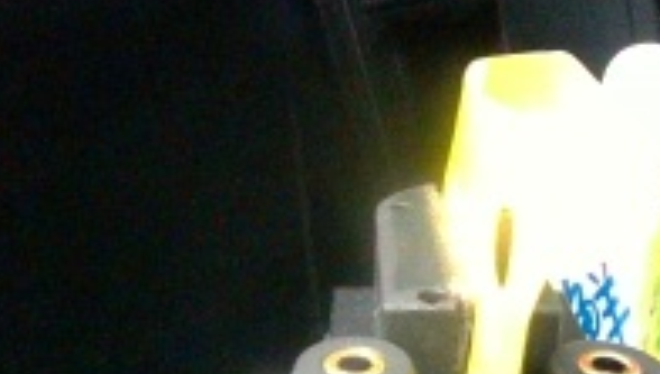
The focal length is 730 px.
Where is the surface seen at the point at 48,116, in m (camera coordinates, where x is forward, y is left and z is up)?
(1.008, 0.376, 0.094)

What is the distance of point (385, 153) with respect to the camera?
1332mm

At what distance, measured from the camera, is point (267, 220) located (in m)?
1.26

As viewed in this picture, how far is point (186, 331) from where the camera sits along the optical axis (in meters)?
1.16

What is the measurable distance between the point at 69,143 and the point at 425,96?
2.228 ft

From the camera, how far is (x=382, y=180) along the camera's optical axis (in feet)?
4.45

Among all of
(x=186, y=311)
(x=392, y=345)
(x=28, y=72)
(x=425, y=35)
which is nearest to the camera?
(x=392, y=345)

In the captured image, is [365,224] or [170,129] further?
[365,224]

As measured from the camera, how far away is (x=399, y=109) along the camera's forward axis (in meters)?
1.35

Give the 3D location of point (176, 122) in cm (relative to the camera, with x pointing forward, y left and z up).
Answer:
(113.8, 23.2, 9.7)

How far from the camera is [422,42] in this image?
4.599 ft

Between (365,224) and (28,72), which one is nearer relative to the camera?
(28,72)

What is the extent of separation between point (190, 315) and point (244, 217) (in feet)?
0.60

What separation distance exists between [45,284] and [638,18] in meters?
1.13

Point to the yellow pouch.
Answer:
[564, 220]

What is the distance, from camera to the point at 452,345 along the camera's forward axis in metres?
0.08

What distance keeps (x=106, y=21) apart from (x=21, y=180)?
0.25m

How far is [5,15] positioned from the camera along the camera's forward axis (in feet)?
3.15
